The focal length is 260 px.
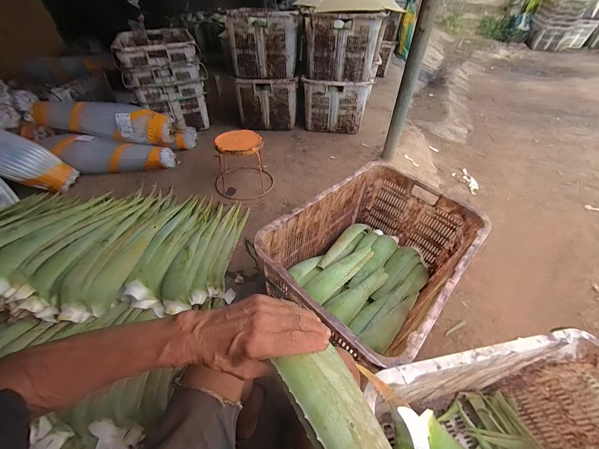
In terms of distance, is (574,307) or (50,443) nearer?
(50,443)

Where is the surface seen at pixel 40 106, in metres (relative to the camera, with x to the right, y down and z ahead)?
(-0.979, -0.447, 0.981)

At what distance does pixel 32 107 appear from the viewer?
3.135 feet

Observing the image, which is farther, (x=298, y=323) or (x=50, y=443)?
(x=50, y=443)

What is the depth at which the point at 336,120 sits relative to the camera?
162.9 centimetres

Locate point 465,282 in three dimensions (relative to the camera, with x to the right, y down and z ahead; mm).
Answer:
(698, 245, 1094)

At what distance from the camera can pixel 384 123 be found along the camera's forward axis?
1811 mm

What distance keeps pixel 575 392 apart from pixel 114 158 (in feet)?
5.652

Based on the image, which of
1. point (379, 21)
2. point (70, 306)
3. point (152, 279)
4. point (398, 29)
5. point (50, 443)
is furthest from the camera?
point (398, 29)

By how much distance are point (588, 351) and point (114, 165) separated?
1.705 metres

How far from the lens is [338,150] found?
5.119 ft

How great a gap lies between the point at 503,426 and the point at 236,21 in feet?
6.216

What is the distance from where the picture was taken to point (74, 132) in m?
1.069

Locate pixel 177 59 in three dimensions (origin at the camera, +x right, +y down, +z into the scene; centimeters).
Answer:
(-62.0, -84.0, 131.7)

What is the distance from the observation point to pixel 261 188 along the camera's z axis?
4.170 feet

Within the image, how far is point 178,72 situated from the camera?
134.6cm

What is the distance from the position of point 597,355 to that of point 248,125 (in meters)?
1.697

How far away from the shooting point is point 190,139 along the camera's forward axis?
1.412 metres

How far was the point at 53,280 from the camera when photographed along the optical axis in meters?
0.662

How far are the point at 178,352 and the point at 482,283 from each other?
124.3 cm

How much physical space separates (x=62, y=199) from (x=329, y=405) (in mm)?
1080

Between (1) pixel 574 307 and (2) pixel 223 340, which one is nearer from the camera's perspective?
(2) pixel 223 340

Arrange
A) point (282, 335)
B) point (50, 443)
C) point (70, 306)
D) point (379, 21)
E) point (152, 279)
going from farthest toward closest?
1. point (379, 21)
2. point (152, 279)
3. point (70, 306)
4. point (50, 443)
5. point (282, 335)
